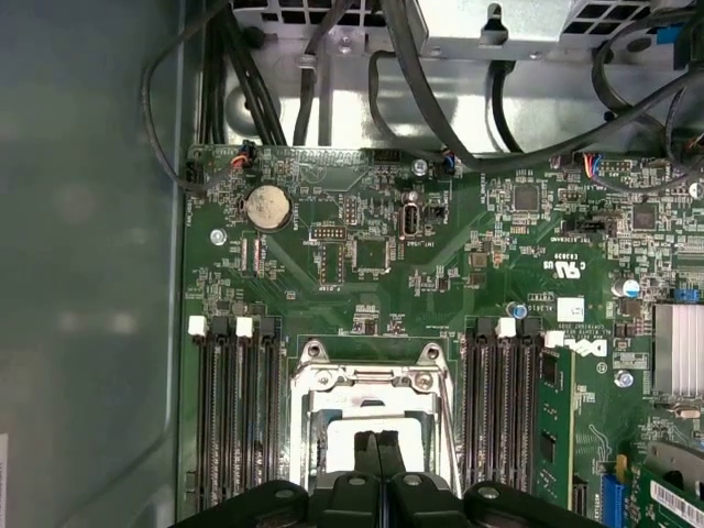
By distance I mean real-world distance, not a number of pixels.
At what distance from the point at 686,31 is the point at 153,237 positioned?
0.735 ft

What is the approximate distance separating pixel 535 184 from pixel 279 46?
0.487ft

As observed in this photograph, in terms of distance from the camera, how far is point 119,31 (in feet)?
0.497

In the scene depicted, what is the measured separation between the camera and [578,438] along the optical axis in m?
0.209

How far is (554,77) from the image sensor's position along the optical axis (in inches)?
8.87

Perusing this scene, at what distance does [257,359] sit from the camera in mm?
204

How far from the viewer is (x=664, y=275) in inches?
8.31

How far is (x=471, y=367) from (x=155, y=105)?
182 mm

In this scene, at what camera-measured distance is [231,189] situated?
8.19 inches

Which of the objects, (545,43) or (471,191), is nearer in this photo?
(545,43)

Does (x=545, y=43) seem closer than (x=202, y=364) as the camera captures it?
Yes

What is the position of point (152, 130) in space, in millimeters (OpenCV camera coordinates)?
(-77, -54, 169)

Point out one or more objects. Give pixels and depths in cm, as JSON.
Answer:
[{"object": "round coin battery", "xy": [266, 205], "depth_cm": 20.2}, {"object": "green motherboard", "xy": [362, 219], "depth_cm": 20.9}]

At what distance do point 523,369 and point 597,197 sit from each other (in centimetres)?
9.1

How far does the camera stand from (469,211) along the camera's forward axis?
8.27 inches

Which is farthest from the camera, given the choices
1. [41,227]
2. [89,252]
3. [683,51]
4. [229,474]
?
[229,474]

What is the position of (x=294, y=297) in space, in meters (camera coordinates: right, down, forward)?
(-0.027, 0.013, 0.207)

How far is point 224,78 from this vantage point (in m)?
0.225
